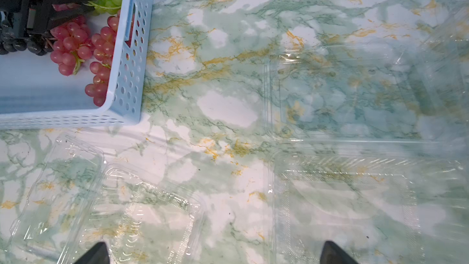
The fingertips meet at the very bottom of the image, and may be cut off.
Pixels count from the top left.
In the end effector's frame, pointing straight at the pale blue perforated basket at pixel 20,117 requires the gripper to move down.
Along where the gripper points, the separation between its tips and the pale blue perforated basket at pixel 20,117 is 18.9 centimeters.
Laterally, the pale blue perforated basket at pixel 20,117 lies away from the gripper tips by 24.3 centimeters to the left.
